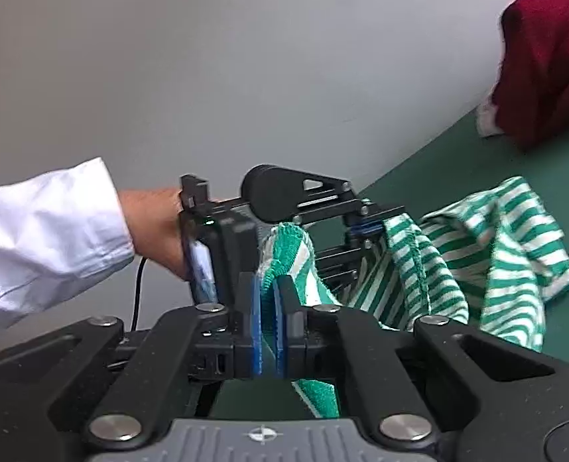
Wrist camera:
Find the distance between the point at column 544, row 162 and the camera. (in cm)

The point at column 544, row 162 lies at roughly 53 cm from the camera.

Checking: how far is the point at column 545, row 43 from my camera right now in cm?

From where the picture was taken, the point at column 545, row 43 is about 47 cm away.

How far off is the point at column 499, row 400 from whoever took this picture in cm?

The distance between the lens and the point at column 499, row 400 is 7 cm.

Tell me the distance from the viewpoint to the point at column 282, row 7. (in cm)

The camera is separated from the point at column 282, row 7 by 74 cm.

